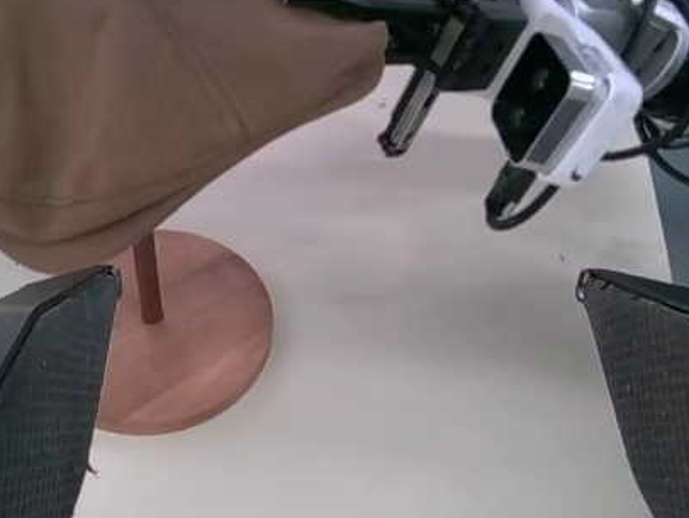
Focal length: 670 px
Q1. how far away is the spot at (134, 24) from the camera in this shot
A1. 0.219 m

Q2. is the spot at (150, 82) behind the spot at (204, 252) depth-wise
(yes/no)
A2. No

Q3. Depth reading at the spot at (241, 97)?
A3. 0.230 m

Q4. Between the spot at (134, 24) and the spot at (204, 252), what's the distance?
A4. 0.218 m

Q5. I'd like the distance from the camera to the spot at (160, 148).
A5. 0.226 m

